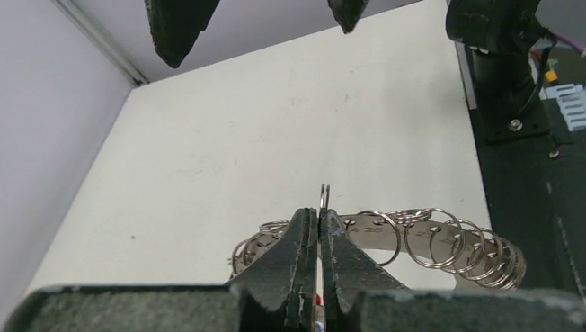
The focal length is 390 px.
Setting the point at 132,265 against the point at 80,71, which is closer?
the point at 132,265

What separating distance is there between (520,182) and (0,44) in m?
0.824

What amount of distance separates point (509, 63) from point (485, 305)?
47.4 cm

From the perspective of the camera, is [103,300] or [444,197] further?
[444,197]

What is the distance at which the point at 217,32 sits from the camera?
2.784 feet

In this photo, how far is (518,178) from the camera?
0.403m

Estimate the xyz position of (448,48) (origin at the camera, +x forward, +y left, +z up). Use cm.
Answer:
(57.0, -23.5, 17.7)

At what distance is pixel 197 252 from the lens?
538 millimetres

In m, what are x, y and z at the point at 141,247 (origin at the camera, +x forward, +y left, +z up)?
(0.589, 0.221, -0.120)

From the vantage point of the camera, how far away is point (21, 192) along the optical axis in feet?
2.245

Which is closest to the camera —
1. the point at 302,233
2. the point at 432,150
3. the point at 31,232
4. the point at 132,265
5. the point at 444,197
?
the point at 302,233

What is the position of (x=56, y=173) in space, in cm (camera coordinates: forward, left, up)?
(74.3, 43.1, -1.3)

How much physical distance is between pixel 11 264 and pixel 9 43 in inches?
14.76

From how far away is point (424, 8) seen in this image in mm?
652

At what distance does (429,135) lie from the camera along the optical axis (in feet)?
1.609

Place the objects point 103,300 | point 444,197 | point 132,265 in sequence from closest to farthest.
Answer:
point 103,300, point 444,197, point 132,265

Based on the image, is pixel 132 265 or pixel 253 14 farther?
pixel 253 14

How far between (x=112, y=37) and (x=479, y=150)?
0.819 meters

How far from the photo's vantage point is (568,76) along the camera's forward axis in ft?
1.481

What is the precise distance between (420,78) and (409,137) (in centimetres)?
11.0

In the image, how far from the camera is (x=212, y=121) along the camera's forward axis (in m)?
0.710

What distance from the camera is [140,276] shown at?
555 mm

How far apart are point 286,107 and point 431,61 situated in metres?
0.239
